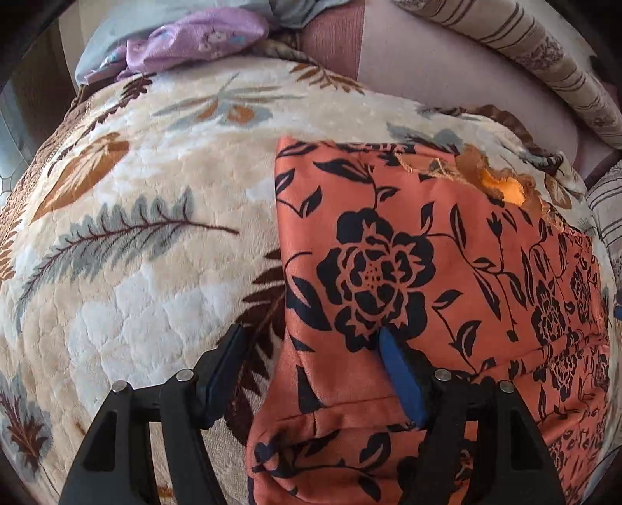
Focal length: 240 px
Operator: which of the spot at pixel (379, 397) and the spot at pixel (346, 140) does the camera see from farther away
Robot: The spot at pixel (346, 140).
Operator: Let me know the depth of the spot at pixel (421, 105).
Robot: 28.1 cm.
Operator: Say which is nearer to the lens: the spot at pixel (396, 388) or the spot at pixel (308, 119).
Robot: The spot at pixel (396, 388).
